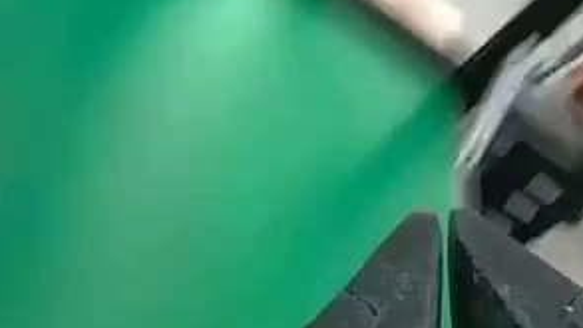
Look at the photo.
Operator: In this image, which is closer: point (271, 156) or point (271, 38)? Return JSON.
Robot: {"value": "point (271, 156)"}
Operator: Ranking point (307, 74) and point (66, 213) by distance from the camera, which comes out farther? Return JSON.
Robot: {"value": "point (307, 74)"}
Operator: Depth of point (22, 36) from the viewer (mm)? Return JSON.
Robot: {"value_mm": 423}
